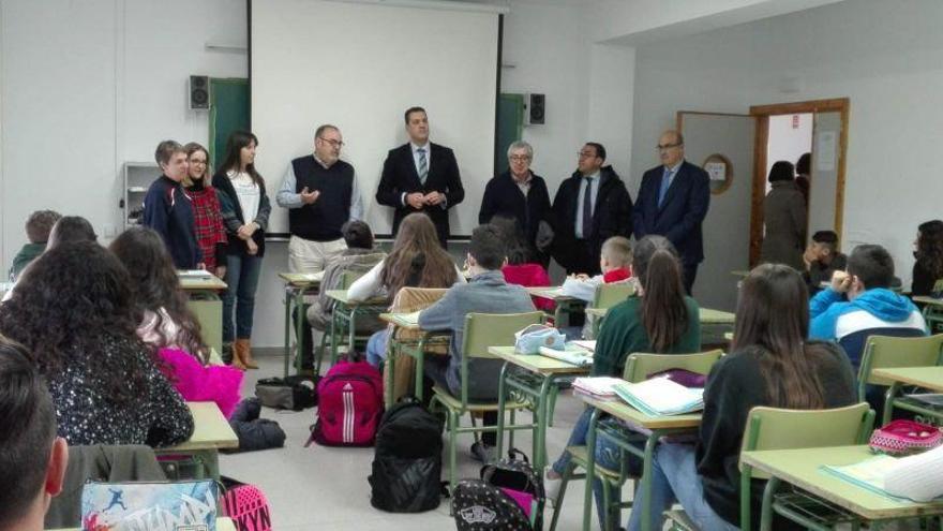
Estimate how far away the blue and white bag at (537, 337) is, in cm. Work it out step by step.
Endpoints: (514, 341), (565, 335)
Physical size: about 20.1 cm
Size in pixels = sqrt((565 - 514)^2 + (341 - 335)^2) = 51 px
Focal length: about 1050 px
Distance from the camera = focal length * physical size / size in pixels = 1050 * 20.1 / 51 = 413.8 cm
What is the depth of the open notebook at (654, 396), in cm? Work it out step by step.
Endpoints: (614, 390), (704, 390)
Physical size: about 26.7 cm
Size in pixels = 704 - 614 = 90 px
Distance from the camera = focal length * physical size / size in pixels = 1050 * 26.7 / 90 = 311.5 cm
